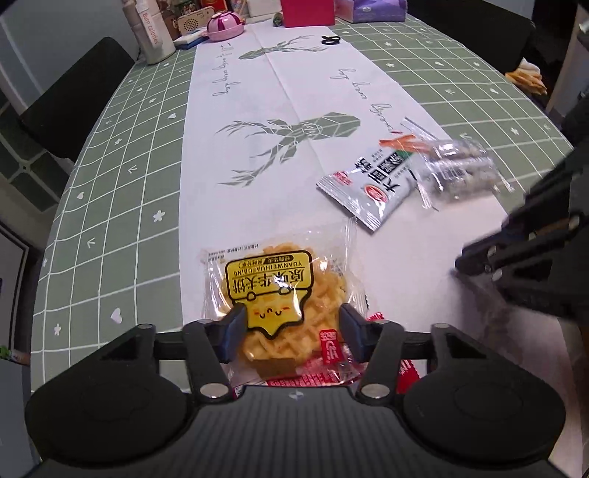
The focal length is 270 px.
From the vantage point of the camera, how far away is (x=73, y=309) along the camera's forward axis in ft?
0.686

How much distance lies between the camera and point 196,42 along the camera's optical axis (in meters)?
0.501

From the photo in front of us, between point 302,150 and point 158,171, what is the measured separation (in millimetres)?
165

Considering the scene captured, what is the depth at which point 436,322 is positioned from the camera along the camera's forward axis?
168mm

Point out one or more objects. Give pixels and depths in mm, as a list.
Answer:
- pink box (307,13): 440 mm
- yellow cracker pack (279,298): 154 mm
- pink lidded bowl (225,26): 452 mm
- worktop (122,154): 315 mm
- white bottle (148,31): 406 mm

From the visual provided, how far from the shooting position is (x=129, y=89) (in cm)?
44.2

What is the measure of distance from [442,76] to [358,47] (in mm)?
158

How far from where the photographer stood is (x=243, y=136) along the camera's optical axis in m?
0.284

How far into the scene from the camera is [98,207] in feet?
0.890

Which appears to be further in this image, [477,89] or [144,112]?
[144,112]

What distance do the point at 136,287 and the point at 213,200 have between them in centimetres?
10.6

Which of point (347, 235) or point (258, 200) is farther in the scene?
point (258, 200)

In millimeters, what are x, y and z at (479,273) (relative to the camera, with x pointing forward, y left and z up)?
(159, -127, -19)

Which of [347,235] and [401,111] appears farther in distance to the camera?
[401,111]

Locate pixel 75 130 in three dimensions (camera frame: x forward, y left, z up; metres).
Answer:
(0.406, 0.472, 0.247)

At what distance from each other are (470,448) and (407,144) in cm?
24.7

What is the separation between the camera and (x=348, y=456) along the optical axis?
1.59 inches

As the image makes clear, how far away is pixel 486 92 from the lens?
294 mm
